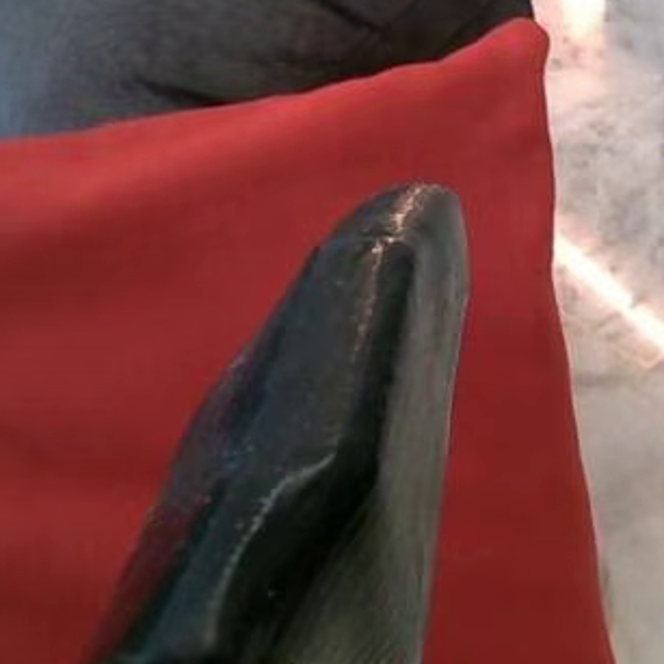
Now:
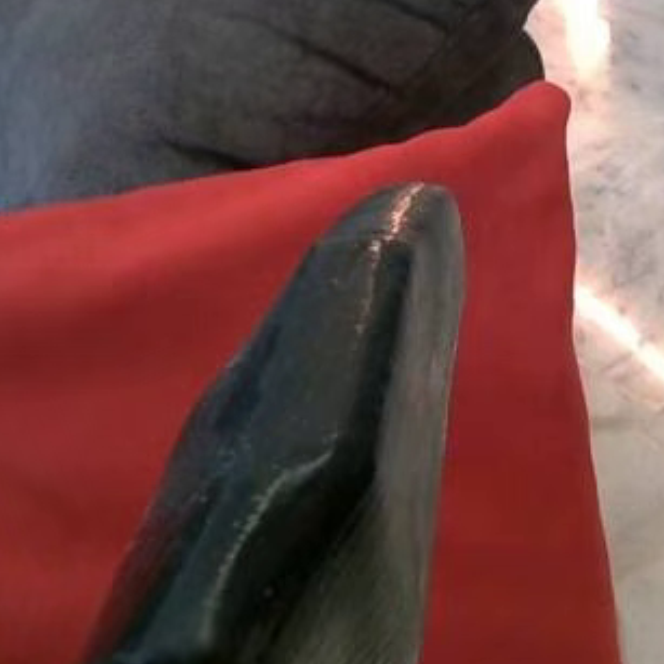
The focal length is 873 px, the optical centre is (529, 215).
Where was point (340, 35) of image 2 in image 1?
out of view
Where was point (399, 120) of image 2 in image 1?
[383, 61]
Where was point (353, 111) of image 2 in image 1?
[336, 51]
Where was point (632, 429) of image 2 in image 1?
[622, 387]
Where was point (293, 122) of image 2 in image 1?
[273, 61]
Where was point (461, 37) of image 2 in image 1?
out of view
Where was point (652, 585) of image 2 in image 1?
[640, 539]
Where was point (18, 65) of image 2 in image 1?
out of view
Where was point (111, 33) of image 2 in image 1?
out of view
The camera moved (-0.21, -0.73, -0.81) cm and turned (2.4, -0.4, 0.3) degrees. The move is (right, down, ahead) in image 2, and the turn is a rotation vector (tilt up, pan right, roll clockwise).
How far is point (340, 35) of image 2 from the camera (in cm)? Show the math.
Match in image 1: out of view, so can't triangulate
Depth by eye ≈ 33.5 cm
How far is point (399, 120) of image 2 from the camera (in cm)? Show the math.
Match in image 1: (383, 61)
Lens distortion: small
Without the rotation = (383, 61) rotated by (-2.4, 0.4, -0.3) degrees = (389, 99)
Parallax in y = 99 − 120 = -21 px
Pixels from centre = 99 − 215 = -116 px
Depth = (focal length × move down − pixels from centre × move ahead) / parallax = (873 × (-0.73) − (-116) × (-0.81)) / (-21) = (-637.29 − 93.96) / (-21) = -731.25 / (-21) = 34.8 cm
